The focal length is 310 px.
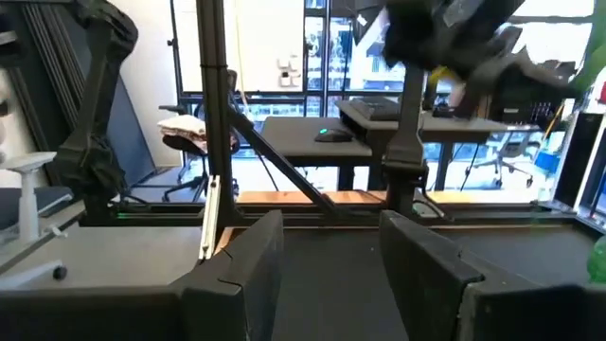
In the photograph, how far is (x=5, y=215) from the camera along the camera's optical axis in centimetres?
124.3

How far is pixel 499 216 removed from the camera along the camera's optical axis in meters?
0.641

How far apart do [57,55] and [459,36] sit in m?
3.164

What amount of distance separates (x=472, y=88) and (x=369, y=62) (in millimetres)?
3063

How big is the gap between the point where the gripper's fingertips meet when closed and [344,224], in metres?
0.514

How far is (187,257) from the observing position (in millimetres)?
513

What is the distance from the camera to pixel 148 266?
489 mm

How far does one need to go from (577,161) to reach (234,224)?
2.410m

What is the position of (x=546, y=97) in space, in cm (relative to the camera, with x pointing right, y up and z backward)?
(23.4, 7.3, -30.3)

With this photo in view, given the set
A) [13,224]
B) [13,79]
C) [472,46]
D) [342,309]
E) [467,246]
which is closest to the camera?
[472,46]

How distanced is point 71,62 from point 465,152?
3.904 m

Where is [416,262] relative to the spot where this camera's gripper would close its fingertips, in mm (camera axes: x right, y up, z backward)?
(17, -5, 30)

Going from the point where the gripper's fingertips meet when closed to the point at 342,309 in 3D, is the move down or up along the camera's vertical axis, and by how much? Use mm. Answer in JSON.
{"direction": "down", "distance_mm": 165}

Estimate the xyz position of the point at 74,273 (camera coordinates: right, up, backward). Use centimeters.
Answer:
(-36.4, -15.8, -47.2)

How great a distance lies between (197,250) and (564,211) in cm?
75.6

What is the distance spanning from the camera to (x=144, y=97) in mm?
3064

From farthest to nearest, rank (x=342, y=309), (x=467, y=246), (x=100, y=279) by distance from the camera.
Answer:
(x=467, y=246), (x=100, y=279), (x=342, y=309)

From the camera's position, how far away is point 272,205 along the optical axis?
66.4cm

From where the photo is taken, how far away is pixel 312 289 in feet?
1.456

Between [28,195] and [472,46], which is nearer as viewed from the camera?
[472,46]

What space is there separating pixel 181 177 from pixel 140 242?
8.586ft

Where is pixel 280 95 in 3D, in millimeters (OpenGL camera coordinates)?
(-298, 774, -3156)

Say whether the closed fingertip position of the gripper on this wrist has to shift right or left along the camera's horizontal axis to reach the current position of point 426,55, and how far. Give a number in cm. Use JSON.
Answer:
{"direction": "right", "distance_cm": 11.5}

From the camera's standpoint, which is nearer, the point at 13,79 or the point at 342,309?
the point at 342,309

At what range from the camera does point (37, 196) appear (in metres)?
1.430

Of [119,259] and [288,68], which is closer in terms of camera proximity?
[119,259]

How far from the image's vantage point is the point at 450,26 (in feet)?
1.044
